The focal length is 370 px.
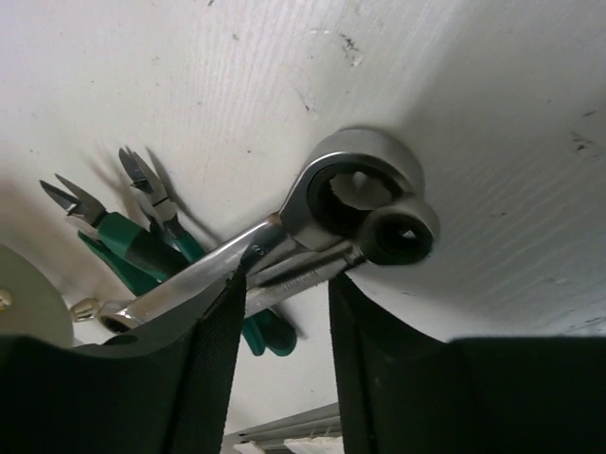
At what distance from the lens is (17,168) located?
0.246 meters

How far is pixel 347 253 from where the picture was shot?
117mm

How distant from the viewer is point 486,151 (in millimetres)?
90

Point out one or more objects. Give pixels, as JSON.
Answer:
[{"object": "silver metal ratchet wrench", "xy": [213, 272]}]

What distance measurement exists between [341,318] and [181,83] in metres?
0.091

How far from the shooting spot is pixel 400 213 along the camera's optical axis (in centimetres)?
9.5

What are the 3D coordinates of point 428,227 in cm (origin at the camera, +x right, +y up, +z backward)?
(3.2, 0.1, -9.5)

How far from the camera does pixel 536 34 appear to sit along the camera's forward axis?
70 millimetres

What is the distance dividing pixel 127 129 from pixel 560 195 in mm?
155

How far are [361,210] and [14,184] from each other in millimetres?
281

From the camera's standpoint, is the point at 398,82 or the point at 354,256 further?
the point at 354,256

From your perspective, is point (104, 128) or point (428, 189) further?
point (104, 128)

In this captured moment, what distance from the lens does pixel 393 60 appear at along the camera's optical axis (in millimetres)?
85

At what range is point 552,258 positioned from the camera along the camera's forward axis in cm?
10.3

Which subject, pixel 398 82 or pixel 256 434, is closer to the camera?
pixel 398 82

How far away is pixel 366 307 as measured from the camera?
0.329 ft

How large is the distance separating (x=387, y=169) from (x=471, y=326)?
0.269ft

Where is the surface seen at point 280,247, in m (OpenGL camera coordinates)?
(-0.008, -0.005, -0.127)
